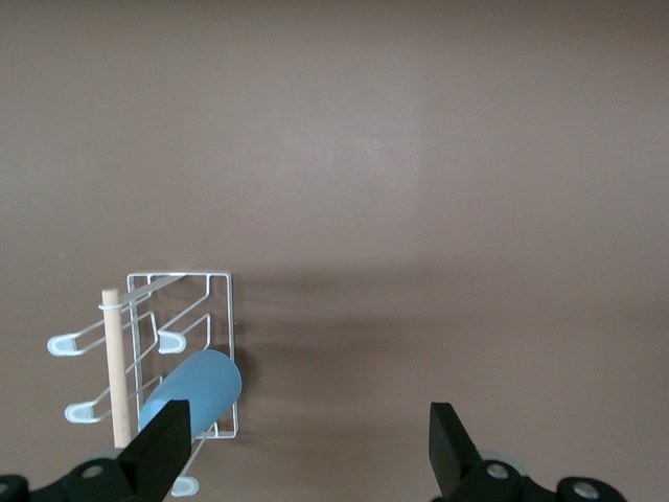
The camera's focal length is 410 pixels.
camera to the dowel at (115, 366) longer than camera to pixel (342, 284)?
no
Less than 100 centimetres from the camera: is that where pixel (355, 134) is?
yes
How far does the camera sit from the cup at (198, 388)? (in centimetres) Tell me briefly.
In camera coordinates, the cup at (198, 388) has a depth of 42.1 centimetres.
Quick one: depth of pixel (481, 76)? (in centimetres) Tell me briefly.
Seen from the camera, pixel (481, 76) lies at a depth of 49.0 centimetres.
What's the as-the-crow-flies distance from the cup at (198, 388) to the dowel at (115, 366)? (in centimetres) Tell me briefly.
Measured point to point, the cup at (198, 388) and the dowel at (115, 366) are 8.7 centimetres apart.
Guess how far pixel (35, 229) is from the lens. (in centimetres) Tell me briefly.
The distance from the camera to pixel (35, 229) is 51.7 centimetres.
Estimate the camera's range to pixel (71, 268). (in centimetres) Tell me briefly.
The camera is separated from pixel (71, 268) by 52.4 centimetres.
